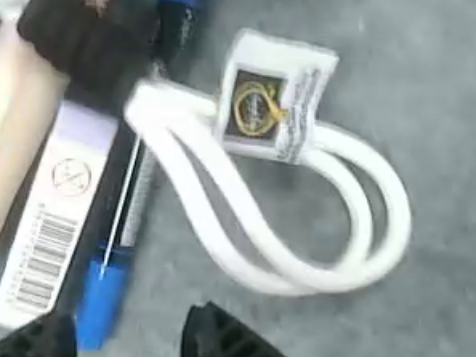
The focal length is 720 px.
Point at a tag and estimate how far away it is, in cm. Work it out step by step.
Location: (274, 79)
Endpoints: (259, 157), (287, 40)
Size in pixels = √((287 - 259)² + (157 - 40)²) = 120 px
Physical size ≈ 2.8 cm
Distance from the camera = focal length · physical size / size in pixels = 720 · 2.8 / 120 = 16.8 cm
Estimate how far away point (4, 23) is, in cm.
18.1
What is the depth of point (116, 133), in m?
0.189
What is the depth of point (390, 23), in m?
0.194
